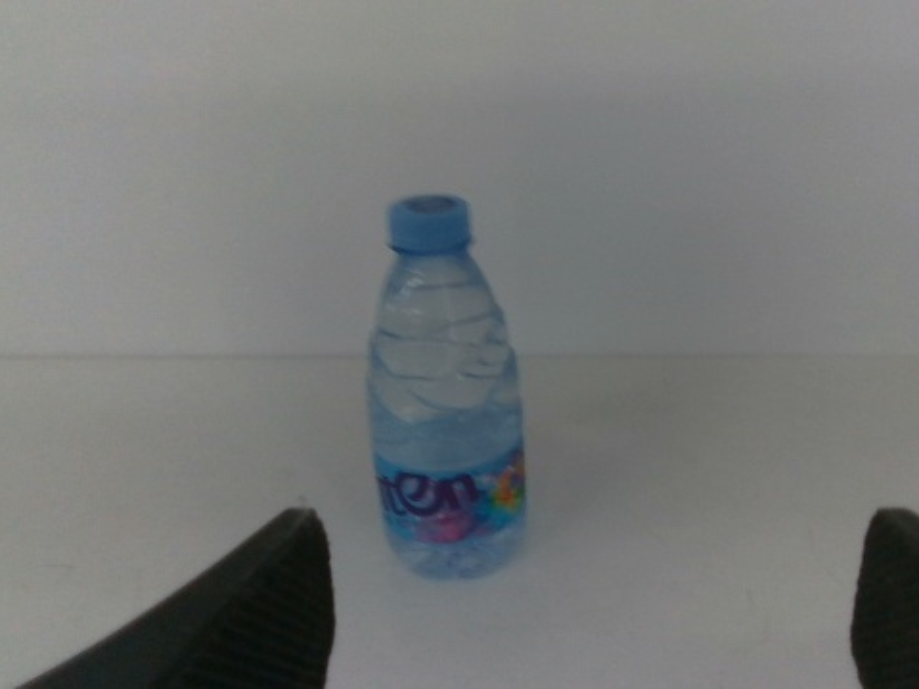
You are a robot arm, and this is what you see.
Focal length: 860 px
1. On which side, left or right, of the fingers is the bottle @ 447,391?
left
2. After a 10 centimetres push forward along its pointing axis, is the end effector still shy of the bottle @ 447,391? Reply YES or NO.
YES
